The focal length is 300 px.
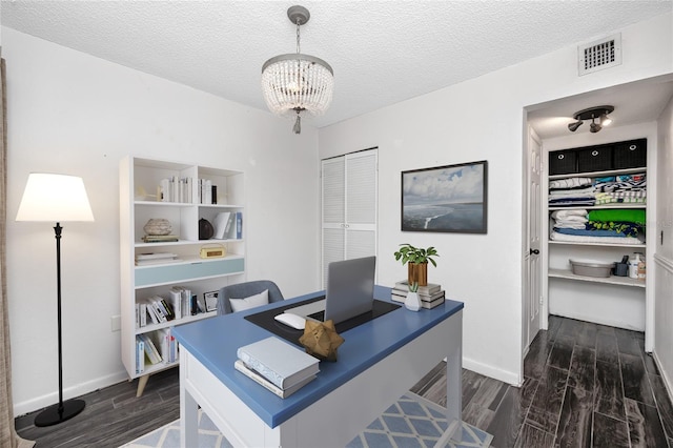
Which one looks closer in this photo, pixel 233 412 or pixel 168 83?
pixel 233 412

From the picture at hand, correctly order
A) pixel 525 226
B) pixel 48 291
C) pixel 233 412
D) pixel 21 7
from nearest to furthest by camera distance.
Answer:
pixel 233 412, pixel 21 7, pixel 48 291, pixel 525 226

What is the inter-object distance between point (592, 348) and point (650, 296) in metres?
0.76

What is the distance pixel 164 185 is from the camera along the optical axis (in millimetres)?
2463

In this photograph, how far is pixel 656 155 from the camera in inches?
120

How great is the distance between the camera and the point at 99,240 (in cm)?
233

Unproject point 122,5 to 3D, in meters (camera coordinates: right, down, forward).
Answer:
(-1.27, -1.30, 1.77)

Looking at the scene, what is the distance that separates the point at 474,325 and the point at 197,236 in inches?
101

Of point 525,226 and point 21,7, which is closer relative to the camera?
point 21,7

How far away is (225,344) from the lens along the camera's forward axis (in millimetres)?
1209

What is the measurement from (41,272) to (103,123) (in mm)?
1189

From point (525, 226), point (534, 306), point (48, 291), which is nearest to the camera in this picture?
point (48, 291)

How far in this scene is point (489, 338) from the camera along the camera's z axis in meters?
2.59

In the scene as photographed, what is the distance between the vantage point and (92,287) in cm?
230

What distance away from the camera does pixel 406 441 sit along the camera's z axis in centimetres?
182

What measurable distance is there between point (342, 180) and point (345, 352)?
9.18 ft

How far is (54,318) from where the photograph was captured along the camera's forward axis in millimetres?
2145

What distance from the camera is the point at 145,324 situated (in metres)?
2.30

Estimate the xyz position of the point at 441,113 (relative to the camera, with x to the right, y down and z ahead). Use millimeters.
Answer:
(1002, -1063, 2857)

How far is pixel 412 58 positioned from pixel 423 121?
750 mm

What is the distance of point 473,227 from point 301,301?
172cm

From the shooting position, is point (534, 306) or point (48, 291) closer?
point (48, 291)

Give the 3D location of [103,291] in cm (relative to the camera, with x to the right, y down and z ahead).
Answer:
(-184, 54, 236)
